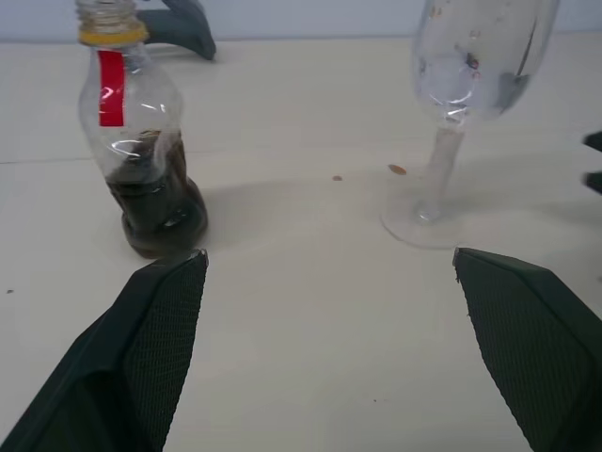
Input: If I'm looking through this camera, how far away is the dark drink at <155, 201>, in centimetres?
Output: 23
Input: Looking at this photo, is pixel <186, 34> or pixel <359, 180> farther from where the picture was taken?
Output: pixel <186, 34>
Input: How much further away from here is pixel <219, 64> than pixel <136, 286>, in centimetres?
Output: 47
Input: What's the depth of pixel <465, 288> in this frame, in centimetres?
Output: 10
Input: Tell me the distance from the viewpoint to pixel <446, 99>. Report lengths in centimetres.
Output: 22
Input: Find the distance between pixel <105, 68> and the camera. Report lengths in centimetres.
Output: 18
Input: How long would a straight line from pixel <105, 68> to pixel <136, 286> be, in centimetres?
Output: 16
